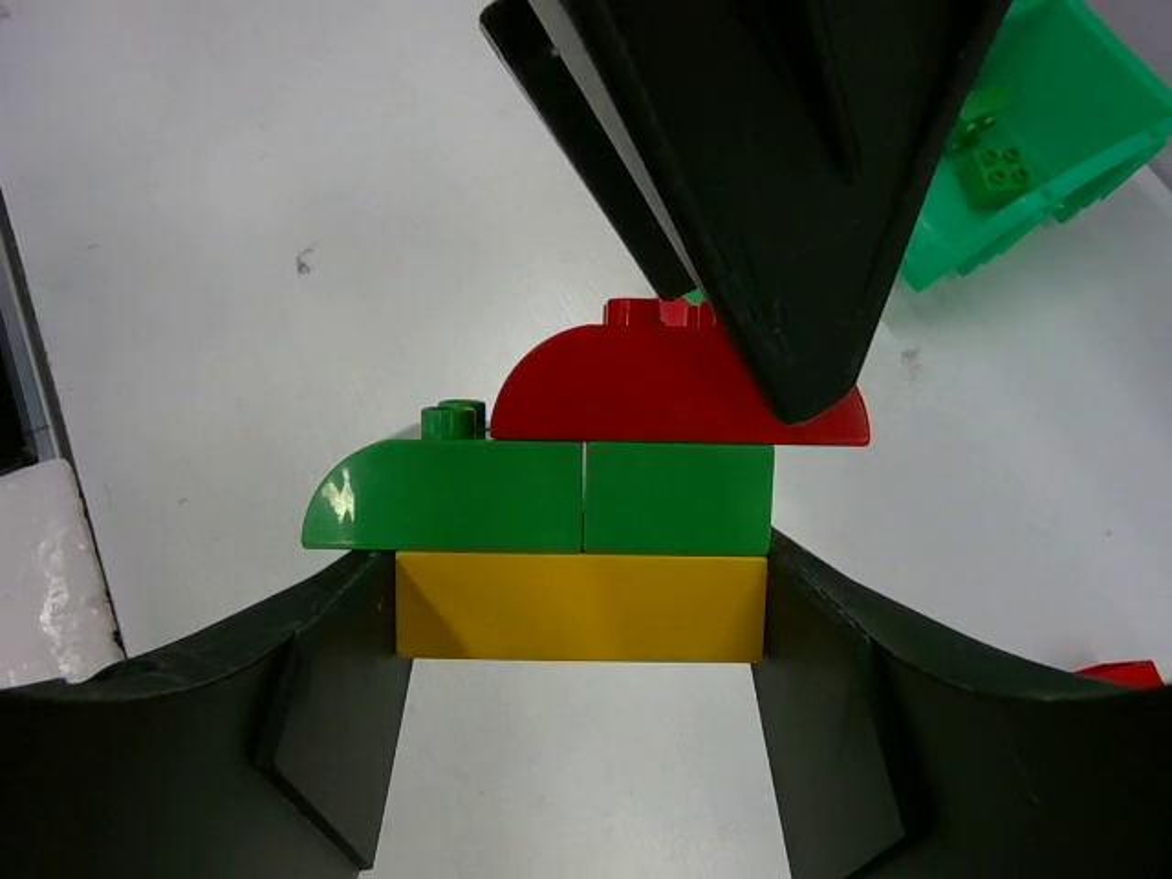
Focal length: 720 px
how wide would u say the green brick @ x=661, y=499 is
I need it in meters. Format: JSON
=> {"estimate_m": 0.018}
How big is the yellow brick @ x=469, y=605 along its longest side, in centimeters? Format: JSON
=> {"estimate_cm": 6.2}
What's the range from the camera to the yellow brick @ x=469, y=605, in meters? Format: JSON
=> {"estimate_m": 0.122}
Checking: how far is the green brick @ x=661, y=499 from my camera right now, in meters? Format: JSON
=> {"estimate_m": 0.120}
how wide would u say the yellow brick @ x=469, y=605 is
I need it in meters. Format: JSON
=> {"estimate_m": 0.019}
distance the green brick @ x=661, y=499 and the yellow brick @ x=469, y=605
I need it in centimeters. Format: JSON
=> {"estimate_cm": 3.7}
